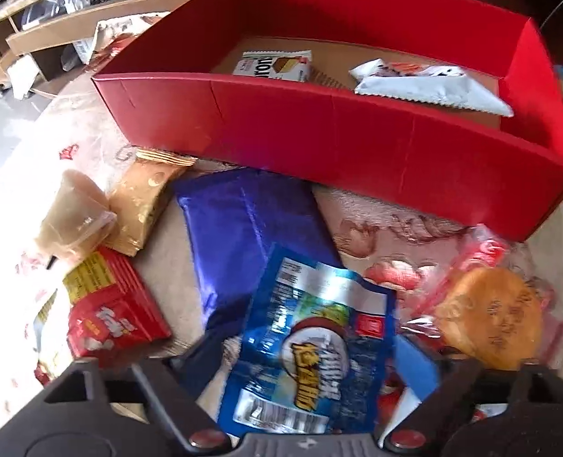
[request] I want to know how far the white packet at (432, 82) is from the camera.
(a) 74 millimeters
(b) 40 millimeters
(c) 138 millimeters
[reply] (c)
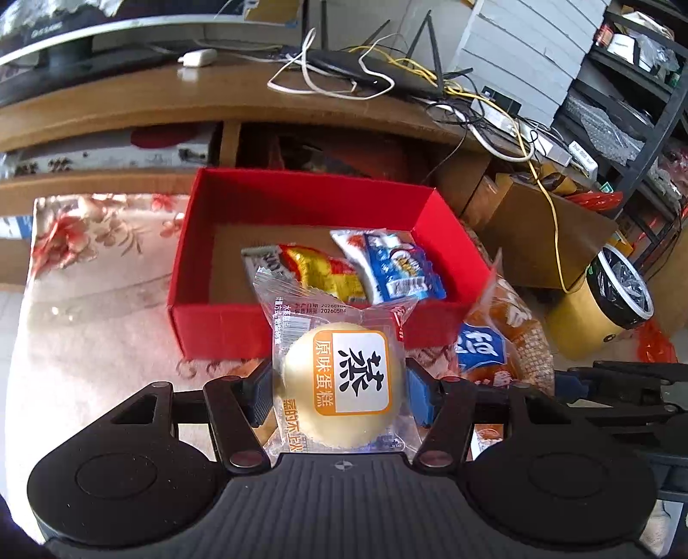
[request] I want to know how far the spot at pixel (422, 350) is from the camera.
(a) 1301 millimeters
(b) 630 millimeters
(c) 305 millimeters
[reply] (c)
